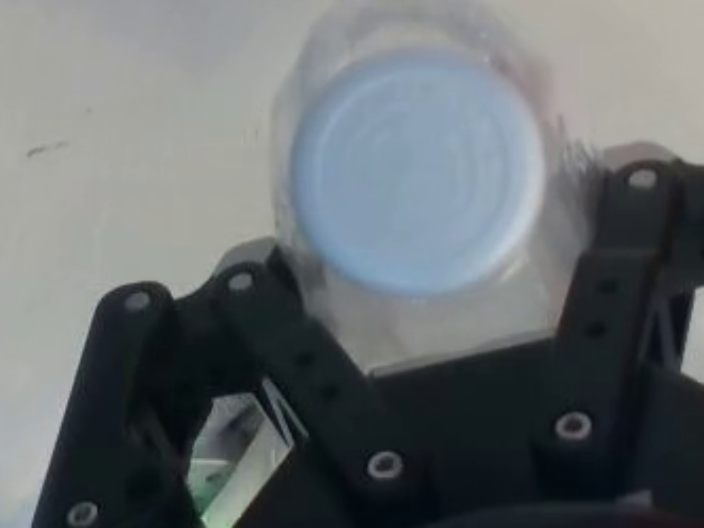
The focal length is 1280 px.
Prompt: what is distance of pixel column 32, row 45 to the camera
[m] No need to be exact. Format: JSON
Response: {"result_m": 0.41}

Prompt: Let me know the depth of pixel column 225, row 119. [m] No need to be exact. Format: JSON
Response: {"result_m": 0.46}

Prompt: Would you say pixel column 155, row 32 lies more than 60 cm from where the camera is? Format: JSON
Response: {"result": false}

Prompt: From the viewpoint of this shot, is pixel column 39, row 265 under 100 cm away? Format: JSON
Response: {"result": true}

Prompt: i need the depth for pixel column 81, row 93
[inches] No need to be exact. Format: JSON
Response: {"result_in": 17}

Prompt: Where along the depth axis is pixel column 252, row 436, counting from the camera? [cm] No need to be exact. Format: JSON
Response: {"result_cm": 70}

